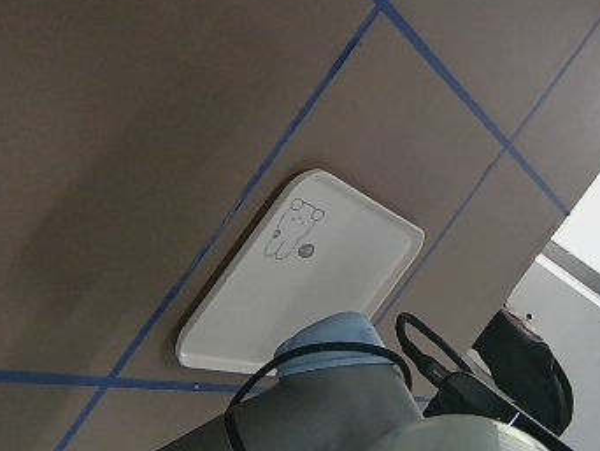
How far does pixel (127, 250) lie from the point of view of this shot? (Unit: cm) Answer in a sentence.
The z-distance from the camera to pixel (127, 250) is 64.1 cm.
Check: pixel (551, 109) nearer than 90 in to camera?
Yes
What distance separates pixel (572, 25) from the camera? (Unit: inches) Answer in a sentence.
Looking through the camera, pixel (572, 25) is about 36.9 in away.
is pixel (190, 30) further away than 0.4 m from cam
Yes
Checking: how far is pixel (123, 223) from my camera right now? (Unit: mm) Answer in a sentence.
The distance from the camera to pixel (123, 223) is 620 mm.
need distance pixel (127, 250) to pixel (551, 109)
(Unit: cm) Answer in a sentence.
The 3D distance between pixel (127, 250) and pixel (551, 109) comes to 63.0 cm.
